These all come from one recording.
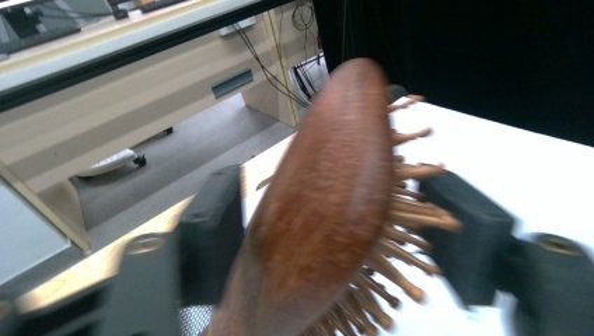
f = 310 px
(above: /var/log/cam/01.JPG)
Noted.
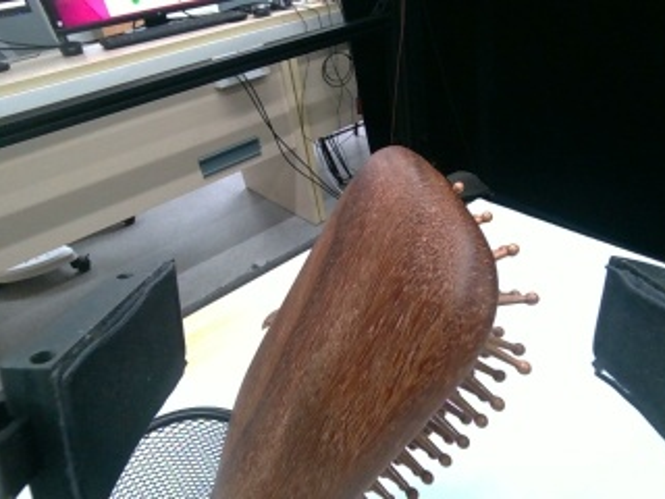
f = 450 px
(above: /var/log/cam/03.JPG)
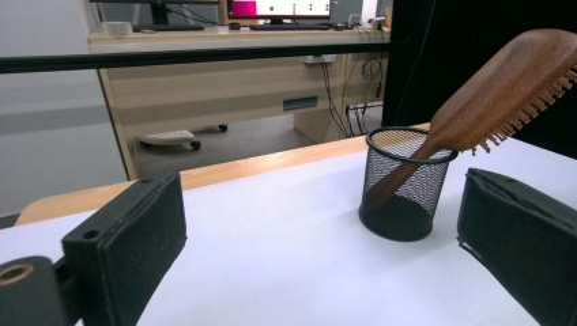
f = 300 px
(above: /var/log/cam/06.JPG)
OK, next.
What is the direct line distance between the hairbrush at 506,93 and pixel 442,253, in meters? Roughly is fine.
It's about 0.16 metres.

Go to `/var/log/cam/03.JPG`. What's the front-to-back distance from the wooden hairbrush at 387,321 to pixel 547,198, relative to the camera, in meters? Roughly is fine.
Approximately 1.24 metres.

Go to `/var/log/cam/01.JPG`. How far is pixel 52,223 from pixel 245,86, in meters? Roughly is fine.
About 0.98 metres apart.

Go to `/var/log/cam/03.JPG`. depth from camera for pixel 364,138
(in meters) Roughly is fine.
I'd estimate 2.00 metres.

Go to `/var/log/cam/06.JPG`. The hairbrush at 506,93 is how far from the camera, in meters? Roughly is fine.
I'd estimate 0.25 metres.

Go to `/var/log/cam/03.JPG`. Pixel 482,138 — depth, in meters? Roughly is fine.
Maybe 1.42 metres.

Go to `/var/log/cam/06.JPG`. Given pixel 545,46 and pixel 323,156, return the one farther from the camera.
Probably pixel 323,156.

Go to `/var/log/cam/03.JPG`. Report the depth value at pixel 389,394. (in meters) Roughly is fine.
Around 0.09 metres.

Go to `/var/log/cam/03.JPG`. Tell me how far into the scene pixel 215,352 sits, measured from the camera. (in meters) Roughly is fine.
Roughly 0.37 metres from the viewpoint.

